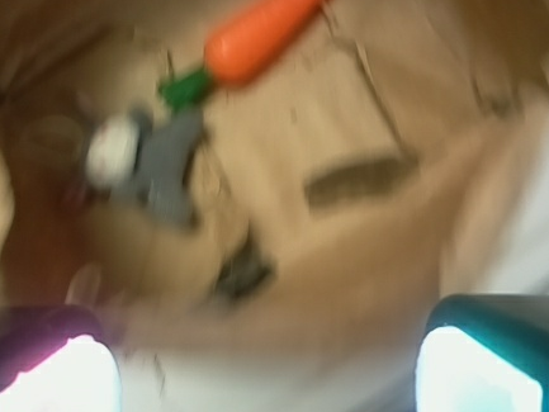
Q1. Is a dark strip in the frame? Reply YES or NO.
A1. YES

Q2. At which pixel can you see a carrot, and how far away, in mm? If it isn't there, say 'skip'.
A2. (268,27), 222mm

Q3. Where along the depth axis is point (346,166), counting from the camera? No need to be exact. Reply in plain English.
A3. It's 234mm away.

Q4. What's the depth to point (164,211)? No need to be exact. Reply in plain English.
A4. Its depth is about 209mm.

